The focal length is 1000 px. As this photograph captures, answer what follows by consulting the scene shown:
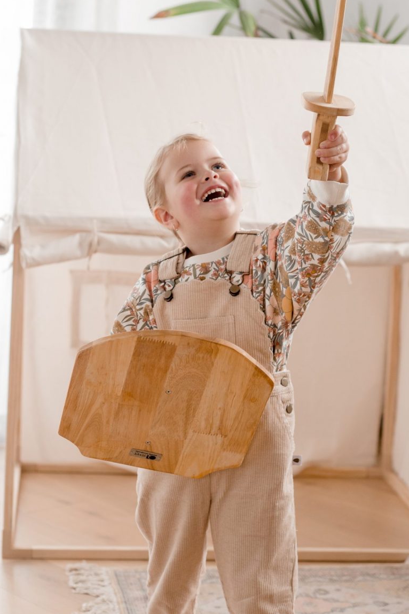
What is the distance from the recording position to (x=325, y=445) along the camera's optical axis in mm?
3135

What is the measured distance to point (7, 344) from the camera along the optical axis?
10.6ft

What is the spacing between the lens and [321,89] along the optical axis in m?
2.54

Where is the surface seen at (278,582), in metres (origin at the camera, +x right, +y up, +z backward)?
(0.11, -0.42, -1.57)

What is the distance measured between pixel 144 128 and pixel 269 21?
159 centimetres

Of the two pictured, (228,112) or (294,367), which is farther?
(294,367)

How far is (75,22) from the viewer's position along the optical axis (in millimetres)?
3221

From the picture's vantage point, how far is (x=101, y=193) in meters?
2.30

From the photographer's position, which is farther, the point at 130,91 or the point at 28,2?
the point at 28,2

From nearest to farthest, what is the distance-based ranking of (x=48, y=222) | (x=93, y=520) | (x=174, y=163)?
1. (x=174, y=163)
2. (x=48, y=222)
3. (x=93, y=520)

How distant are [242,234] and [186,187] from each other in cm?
12

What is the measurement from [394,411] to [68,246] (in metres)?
1.35

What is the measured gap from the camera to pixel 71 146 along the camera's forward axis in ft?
7.77

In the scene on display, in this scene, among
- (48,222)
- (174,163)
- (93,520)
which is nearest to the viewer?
(174,163)

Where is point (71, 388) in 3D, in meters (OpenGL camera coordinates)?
(-0.20, -0.12, -1.53)

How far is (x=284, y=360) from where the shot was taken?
64.6 inches

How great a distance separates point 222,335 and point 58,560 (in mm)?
1045

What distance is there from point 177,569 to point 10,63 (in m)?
1.96

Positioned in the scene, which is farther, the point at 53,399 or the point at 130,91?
the point at 53,399

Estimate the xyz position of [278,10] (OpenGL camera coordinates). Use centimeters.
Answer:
(28, 113, -376)

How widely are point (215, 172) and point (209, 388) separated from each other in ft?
1.22

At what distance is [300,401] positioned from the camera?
10.1 ft

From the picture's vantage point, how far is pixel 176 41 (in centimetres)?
257
